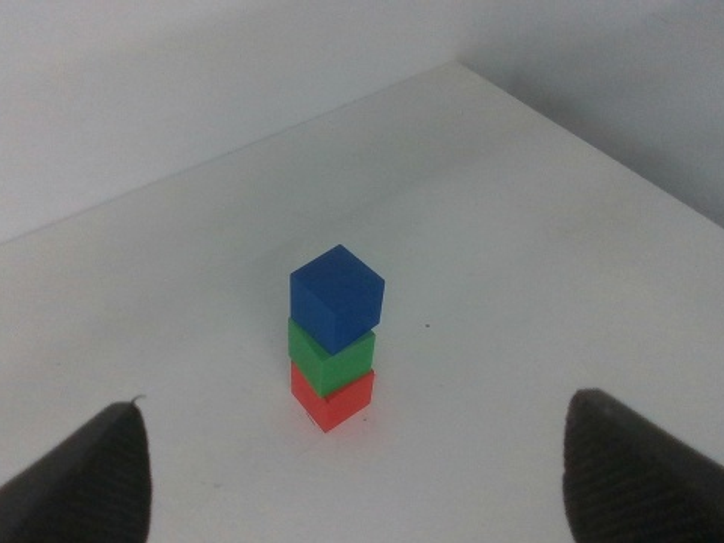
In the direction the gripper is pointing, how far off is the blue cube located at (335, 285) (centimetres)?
~34.6 centimeters
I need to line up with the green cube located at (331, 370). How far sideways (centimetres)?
0.5 centimeters left
